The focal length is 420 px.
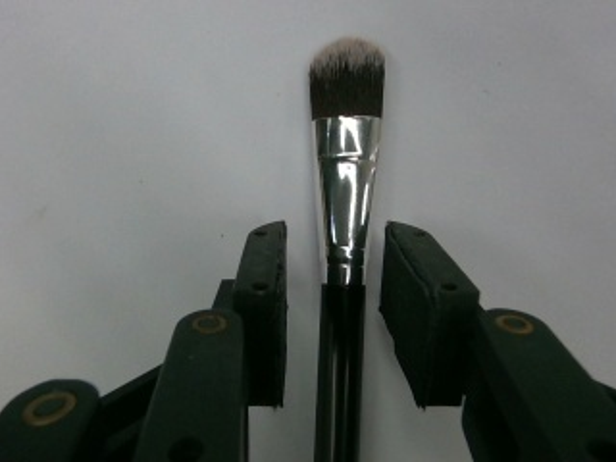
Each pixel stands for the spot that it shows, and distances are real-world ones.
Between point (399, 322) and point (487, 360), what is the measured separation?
23 millimetres

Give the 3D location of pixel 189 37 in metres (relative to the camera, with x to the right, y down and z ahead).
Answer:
(-0.035, -0.057, 0.122)

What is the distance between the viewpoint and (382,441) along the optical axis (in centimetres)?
11.6

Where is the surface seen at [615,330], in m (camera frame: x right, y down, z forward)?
(0.085, 0.028, 0.117)

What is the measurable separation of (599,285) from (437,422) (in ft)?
0.194

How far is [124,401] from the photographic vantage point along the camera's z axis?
0.209ft

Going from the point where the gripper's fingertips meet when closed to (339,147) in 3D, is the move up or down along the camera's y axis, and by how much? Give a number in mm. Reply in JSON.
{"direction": "up", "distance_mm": 25}

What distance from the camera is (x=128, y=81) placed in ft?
0.398

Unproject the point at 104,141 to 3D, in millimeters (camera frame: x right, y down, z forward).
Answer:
(-59, -26, 120)

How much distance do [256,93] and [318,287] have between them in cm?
6.0

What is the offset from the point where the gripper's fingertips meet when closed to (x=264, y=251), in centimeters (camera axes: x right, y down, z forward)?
(-1.5, -0.2, -2.7)

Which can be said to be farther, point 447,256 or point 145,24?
point 145,24

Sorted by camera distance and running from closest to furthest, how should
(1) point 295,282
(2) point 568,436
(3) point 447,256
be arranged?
(2) point 568,436 → (3) point 447,256 → (1) point 295,282

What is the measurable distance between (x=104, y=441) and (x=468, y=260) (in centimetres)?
9.7

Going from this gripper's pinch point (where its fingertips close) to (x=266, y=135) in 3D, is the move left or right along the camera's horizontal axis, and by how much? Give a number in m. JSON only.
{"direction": "left", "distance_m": 0.019}

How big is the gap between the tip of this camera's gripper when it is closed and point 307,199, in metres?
0.018

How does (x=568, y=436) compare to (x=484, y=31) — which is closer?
(x=568, y=436)

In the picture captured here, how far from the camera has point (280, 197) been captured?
0.393ft

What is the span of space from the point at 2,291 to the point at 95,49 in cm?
7.6

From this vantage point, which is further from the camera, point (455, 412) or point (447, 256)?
point (455, 412)

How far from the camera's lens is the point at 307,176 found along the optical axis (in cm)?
12.0

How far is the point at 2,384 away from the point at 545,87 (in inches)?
6.98

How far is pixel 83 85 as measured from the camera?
12.1 centimetres

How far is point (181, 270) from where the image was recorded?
0.118 metres

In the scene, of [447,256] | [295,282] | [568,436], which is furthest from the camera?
[295,282]

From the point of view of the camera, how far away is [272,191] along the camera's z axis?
0.120m

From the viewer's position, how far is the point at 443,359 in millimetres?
70
